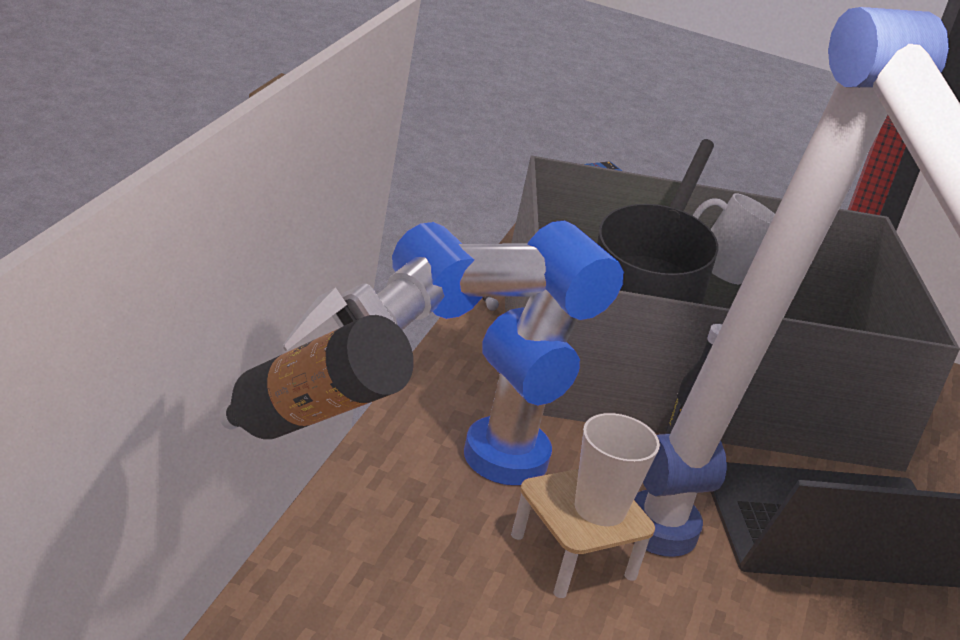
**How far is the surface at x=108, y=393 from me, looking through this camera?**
166 cm

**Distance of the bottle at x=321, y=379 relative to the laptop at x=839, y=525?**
67 cm

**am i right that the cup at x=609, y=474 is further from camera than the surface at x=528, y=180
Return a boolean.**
false

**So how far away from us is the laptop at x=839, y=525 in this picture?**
163 cm

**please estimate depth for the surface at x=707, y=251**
193 cm

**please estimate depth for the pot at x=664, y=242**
198 cm

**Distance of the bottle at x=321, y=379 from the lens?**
143 cm

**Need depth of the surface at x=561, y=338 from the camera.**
169 cm

